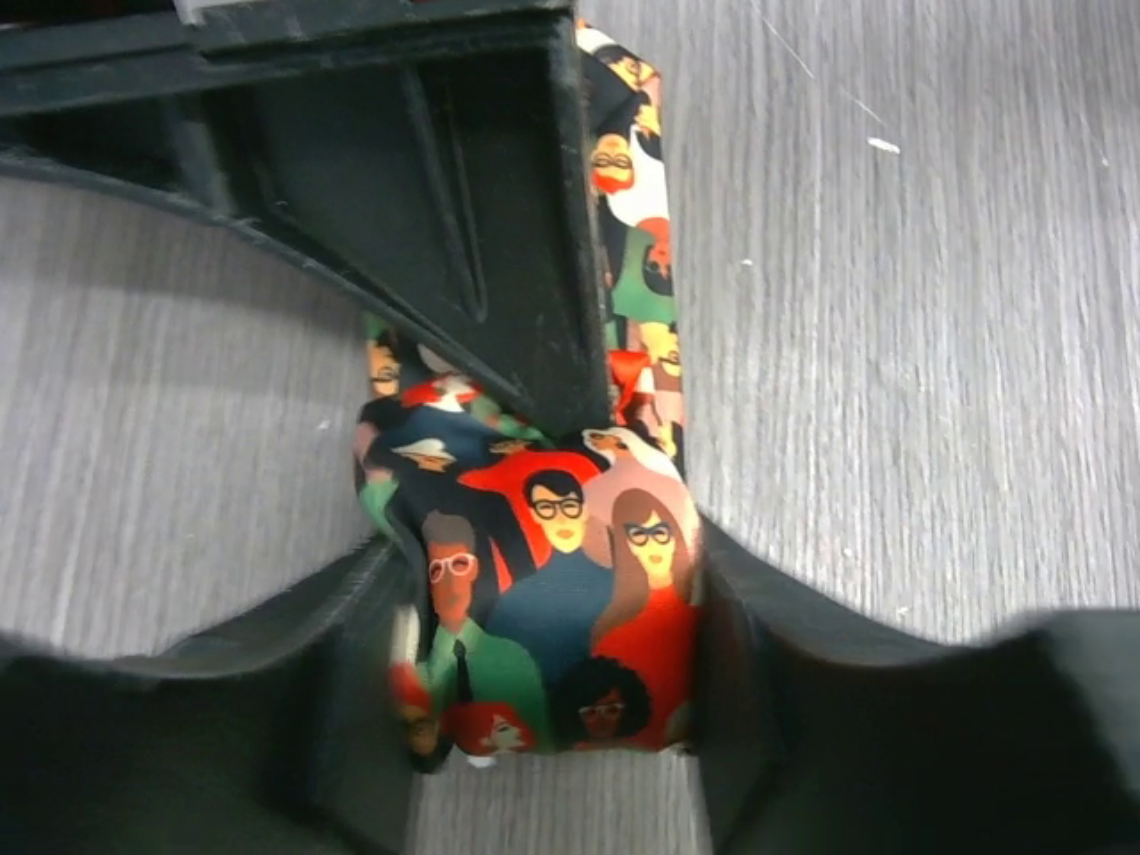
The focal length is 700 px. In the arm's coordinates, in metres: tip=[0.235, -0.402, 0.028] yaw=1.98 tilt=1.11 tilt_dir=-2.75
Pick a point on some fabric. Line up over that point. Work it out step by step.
Fabric: pixel (556, 544)
Spot straight below the gripper: (556, 516)
Gap right in the picture ≈ -0.001 m
Gap up in the picture ≈ -0.008 m
Picture right, in the arm's axes = (cos(yaw), sin(yaw)) = (cos(1.98), sin(1.98)) = (-0.398, 0.917)
Picture up, in the arm's axes = (-sin(yaw), cos(yaw)) = (-0.917, -0.398)
Move = gap right * picture right + gap up * picture up = -0.001 * (-0.398, 0.917) + (-0.008) * (-0.917, -0.398) = (0.008, 0.002) m
Goal = tip + move = (0.235, -0.402) + (0.008, 0.002) = (0.243, -0.400) m
Length of the move = sqrt(0.008^2 + 0.002^2) = 0.008 m
Lined up already (within 0.02 m)? 0.008 < 0.02, so yes
